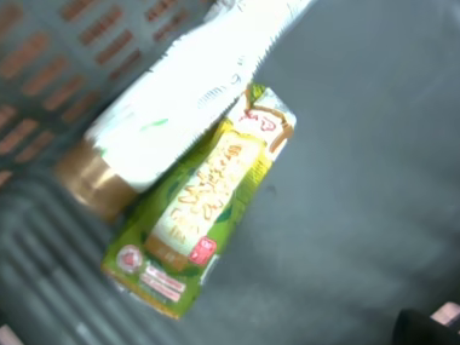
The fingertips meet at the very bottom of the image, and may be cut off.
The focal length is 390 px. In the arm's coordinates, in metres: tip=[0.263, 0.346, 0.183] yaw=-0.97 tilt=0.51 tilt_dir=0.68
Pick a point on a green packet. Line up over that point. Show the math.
Green packet: at (166, 251)
Where the gripper would land: (185, 267)
Error right in the picture ≈ -0.010 m
Error up in the picture ≈ 0.009 m
Picture right, in the arm's axes = (cos(yaw), sin(yaw)) = (cos(-0.97), sin(-0.97)) = (0.565, -0.825)
Picture up, in the arm's axes = (-sin(yaw), cos(yaw)) = (0.825, 0.565)
Move = error right * picture right + error up * picture up = -0.010 * (0.565, -0.825) + 0.009 * (0.825, 0.565) = (0.002, 0.013) m
New position = tip + move = (0.263, 0.346) + (0.002, 0.013) = (0.265, 0.359) m
Distance to move = sqrt(0.002^2 + 0.013^2) = 0.013 m
Lined up already (within 0.02 m)? 0.013 < 0.02, so yes
